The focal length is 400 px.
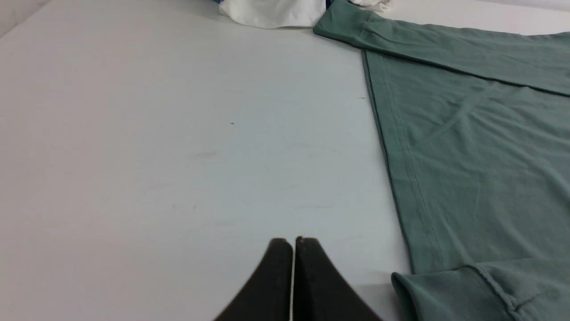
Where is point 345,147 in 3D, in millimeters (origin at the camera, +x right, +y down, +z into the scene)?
(52, -16, 357)

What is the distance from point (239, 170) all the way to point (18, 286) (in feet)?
0.526

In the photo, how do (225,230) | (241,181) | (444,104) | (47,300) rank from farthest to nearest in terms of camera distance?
(444,104), (241,181), (225,230), (47,300)

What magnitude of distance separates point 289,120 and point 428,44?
0.266m

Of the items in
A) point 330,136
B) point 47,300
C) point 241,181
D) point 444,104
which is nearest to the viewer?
point 47,300

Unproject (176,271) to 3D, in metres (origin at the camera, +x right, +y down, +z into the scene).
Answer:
(-0.068, 0.065, 0.248)

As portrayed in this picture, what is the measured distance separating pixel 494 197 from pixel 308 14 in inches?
13.07

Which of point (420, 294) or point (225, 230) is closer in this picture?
point (420, 294)

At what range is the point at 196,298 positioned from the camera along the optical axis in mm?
237

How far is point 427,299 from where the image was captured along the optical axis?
9.28 inches

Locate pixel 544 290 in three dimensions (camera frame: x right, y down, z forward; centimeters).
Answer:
(16.7, 8.1, 26.1)

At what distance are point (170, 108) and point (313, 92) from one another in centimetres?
14.5

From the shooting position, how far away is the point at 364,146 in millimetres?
362

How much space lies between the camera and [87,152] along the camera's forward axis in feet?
1.044

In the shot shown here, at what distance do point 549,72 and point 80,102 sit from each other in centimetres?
53.2

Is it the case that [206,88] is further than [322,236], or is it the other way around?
[206,88]

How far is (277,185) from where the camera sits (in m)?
0.313

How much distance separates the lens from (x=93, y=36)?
18.16 inches

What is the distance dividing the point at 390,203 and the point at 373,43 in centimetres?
27.1

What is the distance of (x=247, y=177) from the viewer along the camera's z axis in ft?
1.037

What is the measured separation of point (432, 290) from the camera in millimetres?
245

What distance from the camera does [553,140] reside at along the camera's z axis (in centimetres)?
39.3

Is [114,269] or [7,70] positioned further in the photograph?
[7,70]
